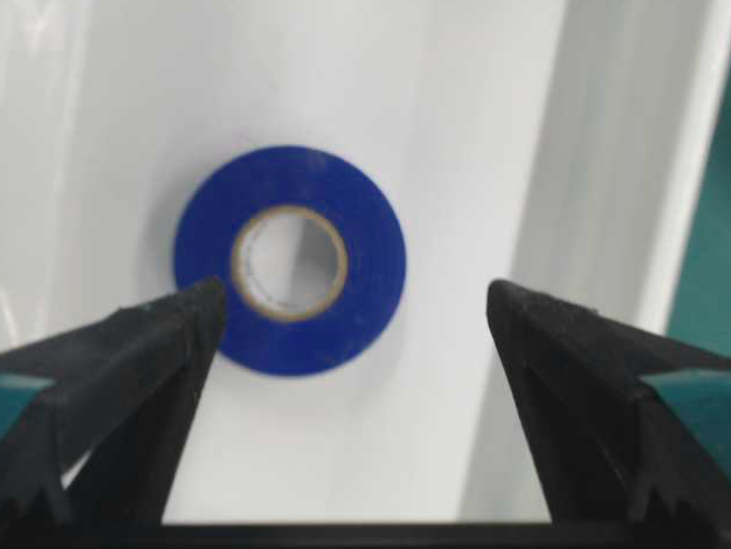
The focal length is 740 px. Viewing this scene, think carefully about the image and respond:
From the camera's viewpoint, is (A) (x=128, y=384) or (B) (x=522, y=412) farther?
(B) (x=522, y=412)

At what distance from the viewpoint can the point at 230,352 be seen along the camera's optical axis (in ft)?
0.794

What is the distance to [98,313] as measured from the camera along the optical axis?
26.1cm

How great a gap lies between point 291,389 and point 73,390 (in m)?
0.167

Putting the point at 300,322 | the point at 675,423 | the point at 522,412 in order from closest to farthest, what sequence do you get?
the point at 675,423, the point at 522,412, the point at 300,322

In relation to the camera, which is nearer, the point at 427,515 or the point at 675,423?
the point at 675,423

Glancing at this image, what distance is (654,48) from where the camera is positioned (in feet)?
0.759

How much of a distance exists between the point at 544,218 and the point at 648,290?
49mm

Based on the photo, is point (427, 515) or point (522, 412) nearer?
point (522, 412)

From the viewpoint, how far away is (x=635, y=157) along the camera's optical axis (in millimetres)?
232

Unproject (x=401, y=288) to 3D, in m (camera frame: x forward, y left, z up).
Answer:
(0.239, -0.012, -0.005)

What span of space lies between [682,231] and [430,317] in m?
0.086

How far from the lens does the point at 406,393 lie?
26.3 centimetres

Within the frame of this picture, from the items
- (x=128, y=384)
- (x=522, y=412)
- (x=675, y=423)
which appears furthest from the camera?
(x=522, y=412)

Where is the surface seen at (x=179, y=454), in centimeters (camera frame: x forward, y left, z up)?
(14.0, 3.5, -3.4)

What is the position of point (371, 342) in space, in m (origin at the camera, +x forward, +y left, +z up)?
(0.242, -0.002, -0.022)

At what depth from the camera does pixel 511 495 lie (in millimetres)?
264

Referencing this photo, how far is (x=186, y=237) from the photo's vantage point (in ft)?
0.779

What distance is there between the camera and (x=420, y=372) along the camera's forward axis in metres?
0.262

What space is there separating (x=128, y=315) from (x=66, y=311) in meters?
0.142

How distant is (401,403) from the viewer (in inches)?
10.37

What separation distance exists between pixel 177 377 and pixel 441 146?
143 millimetres
